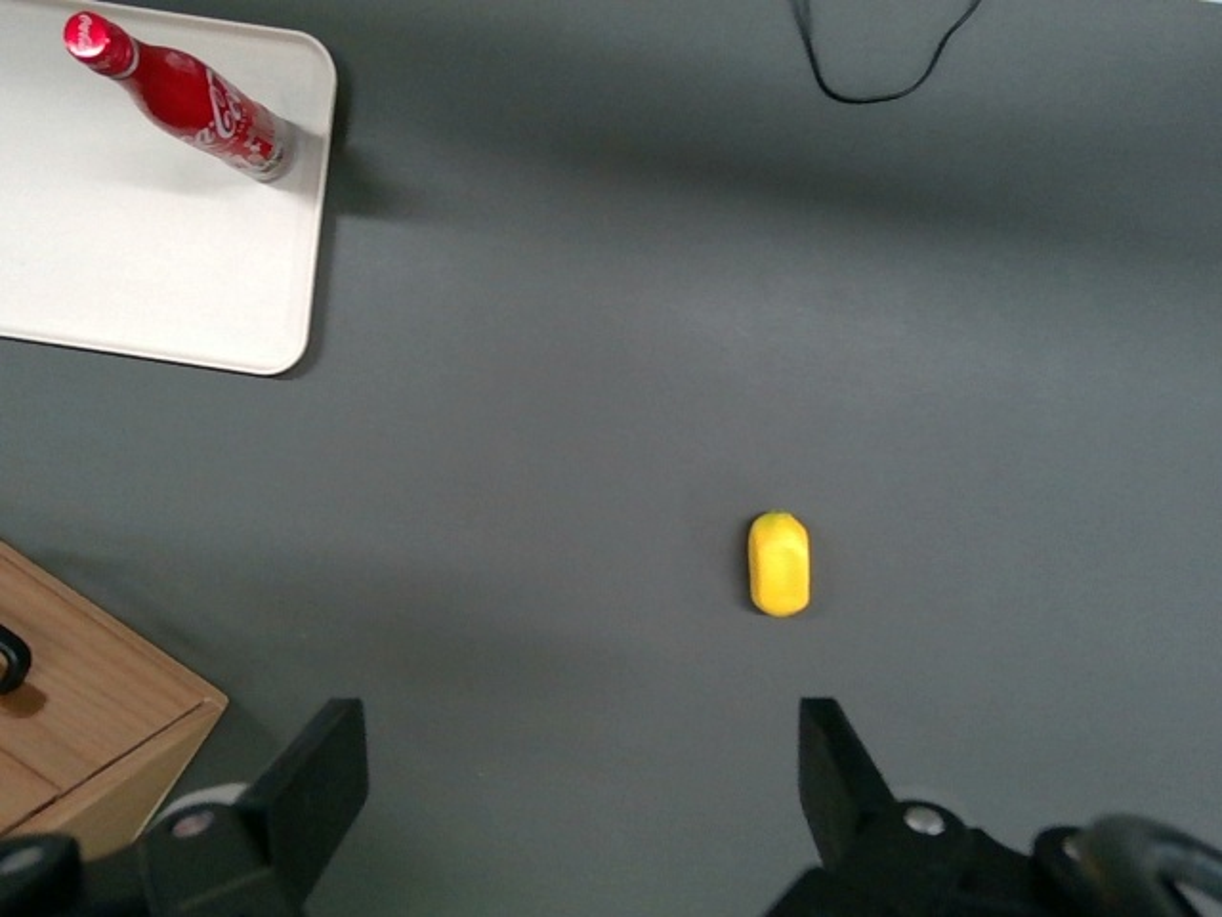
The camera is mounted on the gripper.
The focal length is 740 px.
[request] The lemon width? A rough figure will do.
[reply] 2 inches
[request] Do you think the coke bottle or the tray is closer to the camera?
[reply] the coke bottle
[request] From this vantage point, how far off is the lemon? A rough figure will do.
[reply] 22 inches
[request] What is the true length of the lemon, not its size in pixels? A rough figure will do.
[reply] 3 inches
